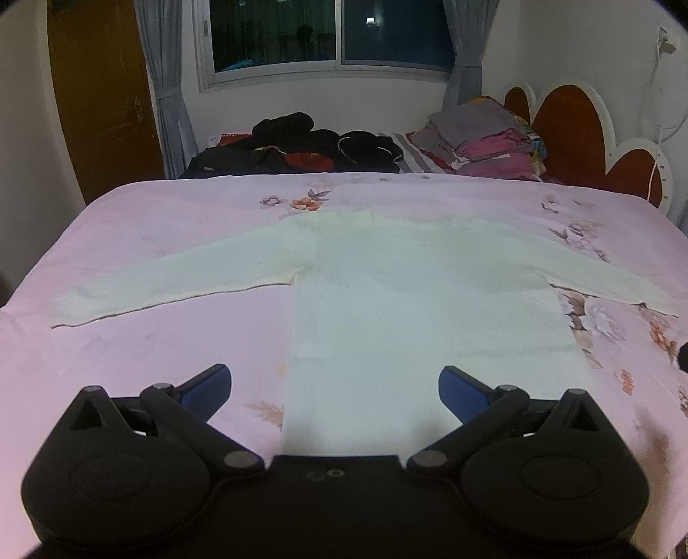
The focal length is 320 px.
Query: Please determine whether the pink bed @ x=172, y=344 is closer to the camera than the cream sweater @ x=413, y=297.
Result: Yes.
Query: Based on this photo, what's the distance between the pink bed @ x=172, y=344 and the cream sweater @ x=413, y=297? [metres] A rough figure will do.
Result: 0.30 metres.
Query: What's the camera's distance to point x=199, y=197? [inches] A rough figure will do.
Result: 23 inches.
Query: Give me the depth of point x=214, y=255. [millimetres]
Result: 452 millimetres.
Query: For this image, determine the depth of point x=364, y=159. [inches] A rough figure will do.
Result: 52 inches.
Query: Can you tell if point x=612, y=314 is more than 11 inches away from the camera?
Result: Yes.
